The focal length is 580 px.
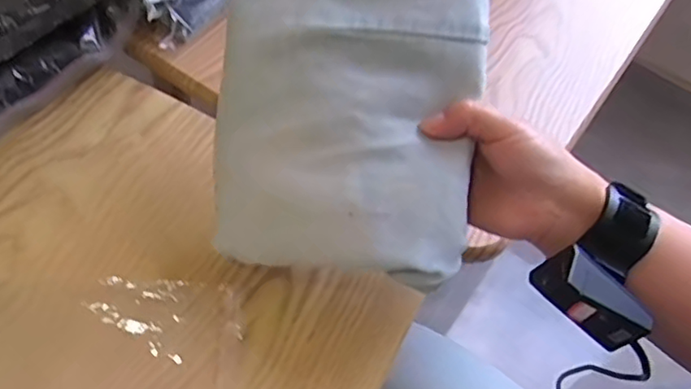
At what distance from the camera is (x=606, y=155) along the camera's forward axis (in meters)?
1.550

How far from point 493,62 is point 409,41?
0.656 feet

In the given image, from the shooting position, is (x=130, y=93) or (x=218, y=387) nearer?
(x=218, y=387)

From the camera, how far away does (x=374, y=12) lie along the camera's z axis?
0.360m

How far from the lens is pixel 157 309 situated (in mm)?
382

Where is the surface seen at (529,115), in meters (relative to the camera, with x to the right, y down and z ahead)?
(0.161, -0.068, 0.525)

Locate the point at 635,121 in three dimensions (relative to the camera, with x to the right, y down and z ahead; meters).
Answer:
(0.702, -0.174, 1.462)

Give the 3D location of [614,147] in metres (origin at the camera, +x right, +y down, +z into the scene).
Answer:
(0.680, -0.116, 1.520)

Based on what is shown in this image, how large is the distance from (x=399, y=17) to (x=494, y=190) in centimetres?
12.1

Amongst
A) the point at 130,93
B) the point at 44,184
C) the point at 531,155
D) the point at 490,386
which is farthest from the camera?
the point at 490,386

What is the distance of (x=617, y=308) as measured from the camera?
1.082ft

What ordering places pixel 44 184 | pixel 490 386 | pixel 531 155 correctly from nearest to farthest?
pixel 531 155
pixel 44 184
pixel 490 386

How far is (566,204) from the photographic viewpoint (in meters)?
0.355

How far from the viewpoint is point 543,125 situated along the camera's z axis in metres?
0.525

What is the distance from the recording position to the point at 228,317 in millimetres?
389

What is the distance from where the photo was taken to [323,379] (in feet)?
1.243

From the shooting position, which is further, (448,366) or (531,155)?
(448,366)

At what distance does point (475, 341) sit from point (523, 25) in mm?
801

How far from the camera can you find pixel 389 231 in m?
0.343

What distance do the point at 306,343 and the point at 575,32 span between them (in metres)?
0.416

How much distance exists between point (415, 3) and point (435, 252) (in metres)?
0.150

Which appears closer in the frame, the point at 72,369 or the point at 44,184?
the point at 72,369

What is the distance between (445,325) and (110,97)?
36.45 inches
